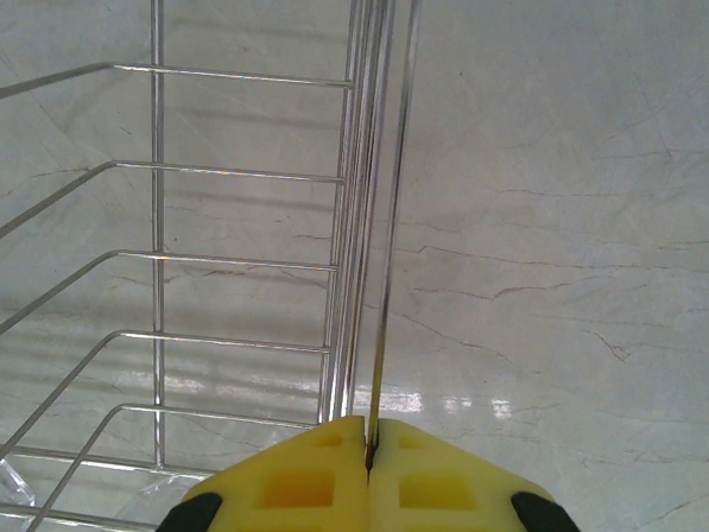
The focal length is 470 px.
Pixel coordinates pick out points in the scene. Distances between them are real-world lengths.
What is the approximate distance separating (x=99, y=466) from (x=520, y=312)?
0.20 m

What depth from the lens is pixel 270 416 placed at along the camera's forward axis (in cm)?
20.4

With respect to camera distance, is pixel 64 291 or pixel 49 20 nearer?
pixel 49 20

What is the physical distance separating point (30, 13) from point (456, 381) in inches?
8.56

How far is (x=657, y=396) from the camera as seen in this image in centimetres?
18.6

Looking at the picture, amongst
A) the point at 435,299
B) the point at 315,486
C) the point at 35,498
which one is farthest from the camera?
the point at 35,498

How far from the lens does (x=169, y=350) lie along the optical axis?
7.91 inches

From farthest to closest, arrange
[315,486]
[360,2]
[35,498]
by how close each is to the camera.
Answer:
1. [35,498]
2. [360,2]
3. [315,486]

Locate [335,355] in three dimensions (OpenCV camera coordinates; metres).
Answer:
(-0.008, 0.037, 0.190)

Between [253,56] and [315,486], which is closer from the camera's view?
[315,486]

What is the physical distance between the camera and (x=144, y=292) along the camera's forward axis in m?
0.20

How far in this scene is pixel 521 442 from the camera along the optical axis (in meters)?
0.20

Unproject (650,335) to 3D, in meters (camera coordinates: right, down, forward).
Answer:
(0.116, 0.027, 0.181)

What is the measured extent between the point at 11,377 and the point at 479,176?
0.728 feet

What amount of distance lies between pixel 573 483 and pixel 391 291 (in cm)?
11.6

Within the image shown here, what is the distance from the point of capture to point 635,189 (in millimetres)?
170

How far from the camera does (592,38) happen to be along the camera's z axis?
16.0 centimetres

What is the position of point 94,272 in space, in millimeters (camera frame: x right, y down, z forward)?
(-109, 3, 196)

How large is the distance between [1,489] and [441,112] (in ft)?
0.88

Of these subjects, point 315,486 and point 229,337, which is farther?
point 229,337

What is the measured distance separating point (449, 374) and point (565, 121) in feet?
0.35

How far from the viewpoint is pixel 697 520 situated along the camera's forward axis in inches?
7.75

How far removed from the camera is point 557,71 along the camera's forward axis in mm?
163
